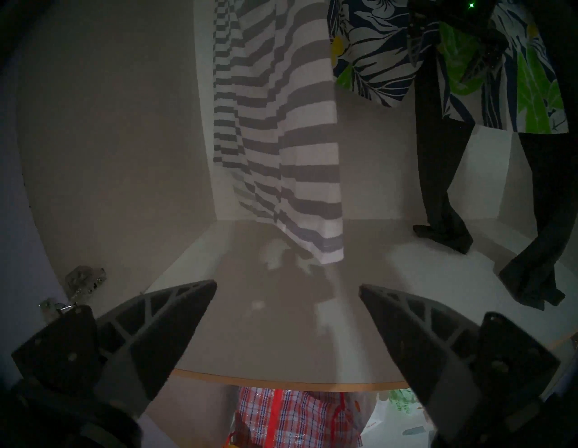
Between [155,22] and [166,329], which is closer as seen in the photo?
[166,329]

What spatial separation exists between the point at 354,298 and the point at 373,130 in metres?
0.472

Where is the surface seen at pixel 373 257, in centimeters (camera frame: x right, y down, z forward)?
(19.2, 7.7, 47.8)

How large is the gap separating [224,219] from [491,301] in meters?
0.718

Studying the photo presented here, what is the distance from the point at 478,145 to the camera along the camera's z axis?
1.825ft

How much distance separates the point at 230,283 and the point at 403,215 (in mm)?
563

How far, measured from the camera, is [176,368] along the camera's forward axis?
0.802 feet

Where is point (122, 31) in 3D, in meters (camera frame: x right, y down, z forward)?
(-0.291, -0.338, 0.286)

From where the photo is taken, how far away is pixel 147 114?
39.6 cm

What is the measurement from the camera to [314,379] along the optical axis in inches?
9.18

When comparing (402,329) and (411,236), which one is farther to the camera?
(411,236)

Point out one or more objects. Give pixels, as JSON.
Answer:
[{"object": "T-shirt", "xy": [281, 125]}]

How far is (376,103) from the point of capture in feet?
1.868

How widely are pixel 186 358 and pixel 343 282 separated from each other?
28.0 cm

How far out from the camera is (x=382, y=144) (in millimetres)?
607

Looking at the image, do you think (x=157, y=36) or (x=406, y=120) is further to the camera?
(x=406, y=120)

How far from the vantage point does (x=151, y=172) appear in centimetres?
42.2

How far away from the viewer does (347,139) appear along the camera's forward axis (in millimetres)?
612
